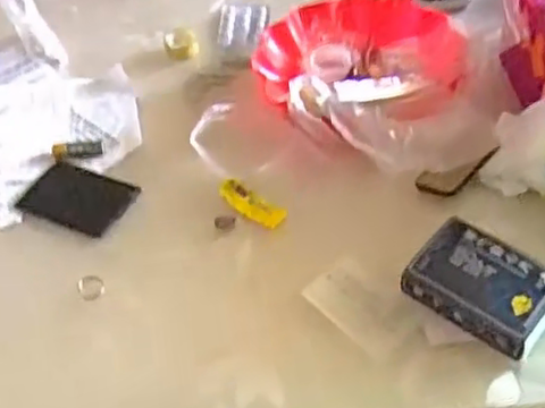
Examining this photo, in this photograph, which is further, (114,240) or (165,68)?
(165,68)

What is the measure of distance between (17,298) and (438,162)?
0.366 m

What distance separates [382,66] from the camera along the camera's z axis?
2.548 feet

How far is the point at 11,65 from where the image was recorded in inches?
32.73

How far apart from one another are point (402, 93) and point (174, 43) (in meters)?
0.279

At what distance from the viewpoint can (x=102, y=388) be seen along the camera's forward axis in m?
0.561

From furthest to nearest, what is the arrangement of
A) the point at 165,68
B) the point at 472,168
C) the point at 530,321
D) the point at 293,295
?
the point at 165,68, the point at 472,168, the point at 293,295, the point at 530,321

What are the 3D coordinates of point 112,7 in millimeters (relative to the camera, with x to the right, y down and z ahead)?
(-193, -239, 926)

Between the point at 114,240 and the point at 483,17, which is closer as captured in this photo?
the point at 114,240

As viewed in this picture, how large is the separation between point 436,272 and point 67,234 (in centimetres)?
31.2

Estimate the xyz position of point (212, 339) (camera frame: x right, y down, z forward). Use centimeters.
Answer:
(-4.5, 10.3, 58.3)

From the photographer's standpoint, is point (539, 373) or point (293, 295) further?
point (293, 295)

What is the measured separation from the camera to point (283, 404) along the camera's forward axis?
539 millimetres

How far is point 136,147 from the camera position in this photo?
0.728 metres

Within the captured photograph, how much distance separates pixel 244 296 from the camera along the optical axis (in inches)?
23.82

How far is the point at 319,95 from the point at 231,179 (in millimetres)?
107

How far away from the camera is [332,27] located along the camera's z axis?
822 millimetres

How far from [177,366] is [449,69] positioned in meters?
0.381

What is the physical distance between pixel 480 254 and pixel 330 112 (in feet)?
0.598

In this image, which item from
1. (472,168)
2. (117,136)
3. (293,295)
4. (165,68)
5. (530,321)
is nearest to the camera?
(530,321)

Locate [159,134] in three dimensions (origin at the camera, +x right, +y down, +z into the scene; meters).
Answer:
(-0.110, -0.068, 0.741)

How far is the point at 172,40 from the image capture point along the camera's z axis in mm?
832

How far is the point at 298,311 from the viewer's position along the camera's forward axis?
1.933 feet
